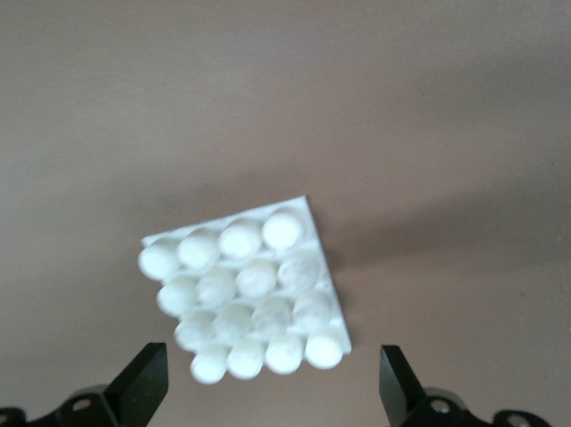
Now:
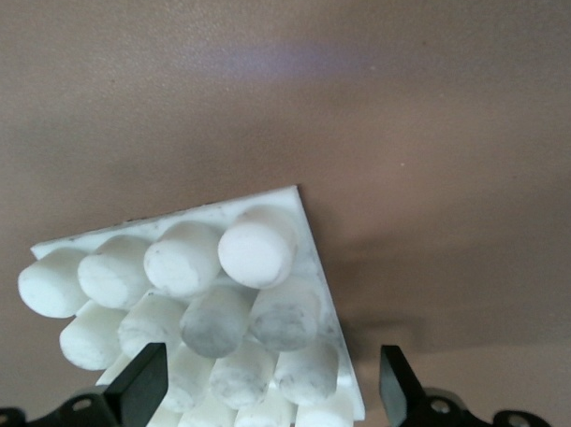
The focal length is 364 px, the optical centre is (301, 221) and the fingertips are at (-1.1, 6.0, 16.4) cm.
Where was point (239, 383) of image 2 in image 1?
[271, 317]
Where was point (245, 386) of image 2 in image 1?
[275, 319]
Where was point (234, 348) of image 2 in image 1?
[268, 294]
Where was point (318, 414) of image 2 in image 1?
[320, 338]
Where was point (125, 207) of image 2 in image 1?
[204, 211]
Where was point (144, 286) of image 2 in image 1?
[217, 255]
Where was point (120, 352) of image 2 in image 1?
[197, 301]
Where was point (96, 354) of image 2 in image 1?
[181, 303]
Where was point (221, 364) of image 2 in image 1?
[260, 305]
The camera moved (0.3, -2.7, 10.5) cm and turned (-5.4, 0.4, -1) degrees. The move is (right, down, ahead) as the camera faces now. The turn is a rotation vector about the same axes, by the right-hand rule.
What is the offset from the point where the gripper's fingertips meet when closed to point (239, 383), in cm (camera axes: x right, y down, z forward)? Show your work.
Same point in image 1: (271, 317)
Lens distortion: small
Without the rotation = (271, 317) rotated by (5.4, -0.4, 1) degrees = (268, 281)
Disparity in y = 281 - 383 = -102 px
Pixels from centre = 281 - 221 = 60 px
Depth = (focal length * move down - pixels from centre * move ahead) / disparity = (364 * (-2.7) - 60 * 10.5) / (-102) = (-982.8 - 630) / (-102) = -1612.8 / (-102) = 15.8 cm
Right of the camera = (x - centre x) * depth / focal length = (239 - 301) * 15.8 / 364 = -2.7 cm
Down from the camera = (y - centre y) * depth / focal length = (383 - 221) * 15.8 / 364 = 7.0 cm
From the fingertips = (right, down, depth) - fingertips = (-2.7, 7.0, 15.8) - (-1.1, 6.0, 16.4) = (-1.6, 1.0, -0.6) cm
Between the fingers? maybe
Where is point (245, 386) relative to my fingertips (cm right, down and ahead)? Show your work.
Same point in image 1: (275, 319)
Lens distortion: small
Without the rotation = (275, 319) rotated by (5.4, -0.4, 1) degrees = (272, 283)
Disparity in y = 283 - 386 = -103 px
Pixels from centre = 283 - 221 = 62 px
Depth = (focal length * move down - pixels from centre * move ahead) / disparity = (364 * (-2.7) - 62 * 10.5) / (-103) = (-982.8 - 651) / (-103) = -1633.8 / (-103) = 15.9 cm
Right of the camera = (x - centre x) * depth / focal length = (245 - 301) * 15.9 / 364 = -2.4 cm
Down from the camera = (y - centre y) * depth / focal length = (386 - 221) * 15.9 / 364 = 7.2 cm
From the fingertips = (right, down, depth) - fingertips = (-2.4, 7.2, 15.9) - (-1.1, 6.0, 16.4) = (-1.3, 1.2, -0.5) cm
Between the fingers? maybe
